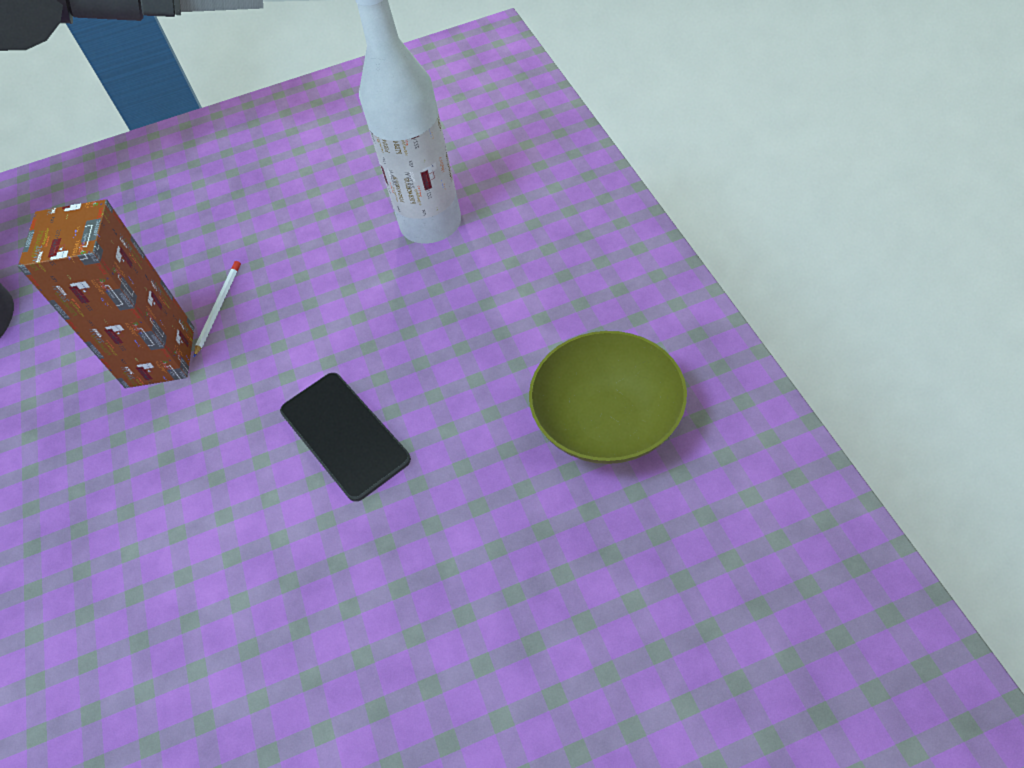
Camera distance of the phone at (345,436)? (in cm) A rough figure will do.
approximately 81 centimetres
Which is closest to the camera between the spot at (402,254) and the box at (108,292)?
the box at (108,292)
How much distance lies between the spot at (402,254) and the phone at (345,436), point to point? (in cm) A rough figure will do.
approximately 26 centimetres
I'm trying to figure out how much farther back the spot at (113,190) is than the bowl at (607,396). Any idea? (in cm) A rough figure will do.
approximately 28 centimetres
